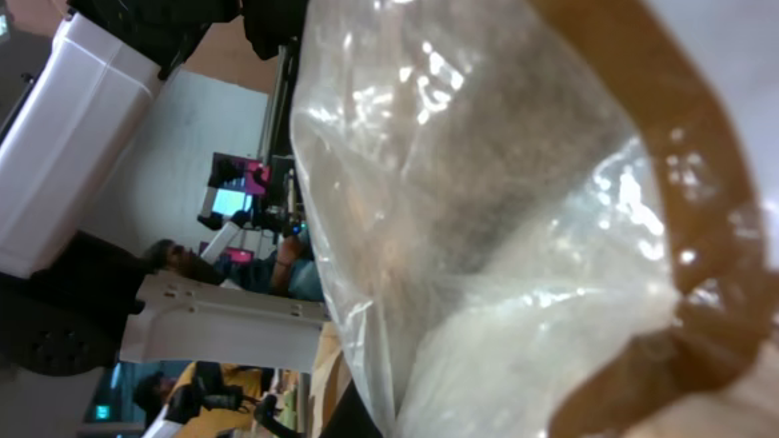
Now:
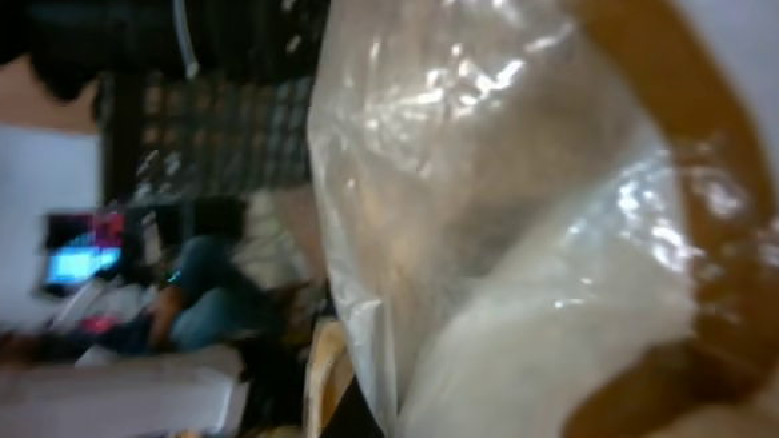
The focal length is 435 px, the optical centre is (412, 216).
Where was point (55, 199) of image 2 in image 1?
[223, 143]
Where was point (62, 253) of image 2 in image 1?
[221, 189]
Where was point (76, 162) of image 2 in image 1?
[243, 113]
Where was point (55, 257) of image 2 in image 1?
[215, 192]
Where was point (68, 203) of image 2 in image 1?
[232, 148]
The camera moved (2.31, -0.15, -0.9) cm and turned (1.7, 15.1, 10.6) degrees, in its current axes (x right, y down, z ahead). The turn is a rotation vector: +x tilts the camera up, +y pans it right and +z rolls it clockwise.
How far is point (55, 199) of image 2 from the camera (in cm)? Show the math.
Same point in image 1: (223, 143)
Lens distortion: small
Without the rotation = (223, 143) rotated by (-1.7, -15.1, -10.6) degrees = (55, 199)
Shift in x = 55 - 55 = 0 px, too small to triangulate
Depth by eye ≈ 254.6 cm
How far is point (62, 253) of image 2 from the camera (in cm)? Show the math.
Same point in image 1: (221, 189)
Lens distortion: small
Without the rotation = (221, 189) rotated by (-1.7, -15.1, -10.6) degrees = (62, 252)
Shift in y = 252 - 253 = -1 px, too small to triangulate
Depth by eye ≈ 228.0 cm
